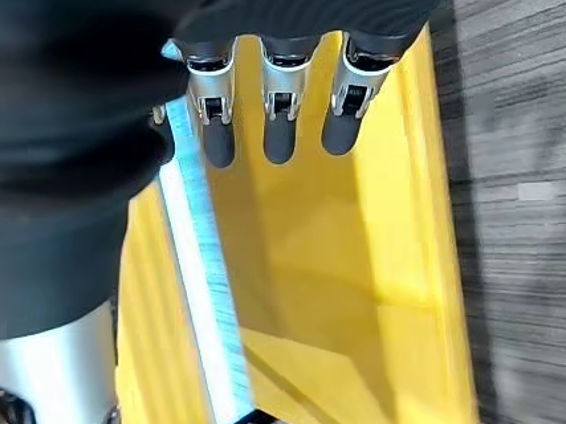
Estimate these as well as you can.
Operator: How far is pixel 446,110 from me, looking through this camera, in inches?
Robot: roughly 21.7 in
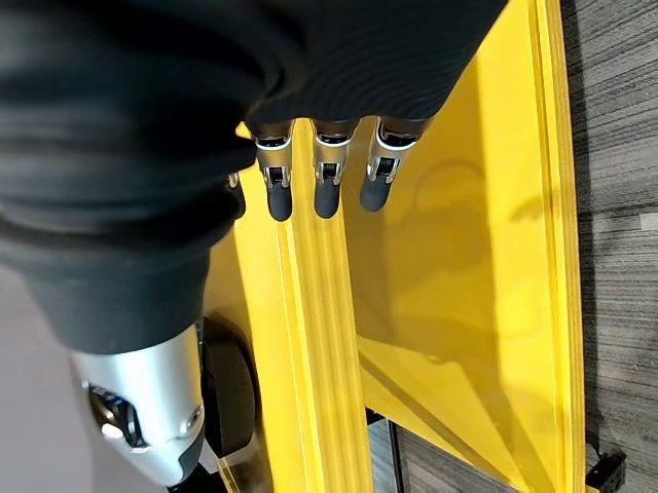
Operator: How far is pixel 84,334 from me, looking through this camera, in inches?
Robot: roughly 2.4 in
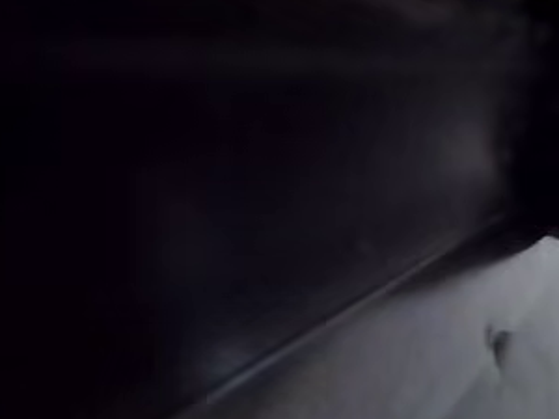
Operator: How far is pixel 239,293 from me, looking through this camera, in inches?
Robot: roughly 3.0 in
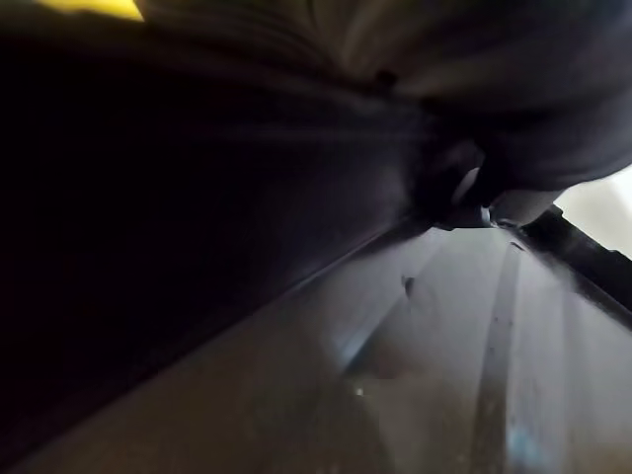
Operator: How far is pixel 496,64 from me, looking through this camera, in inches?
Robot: roughly 2.5 in
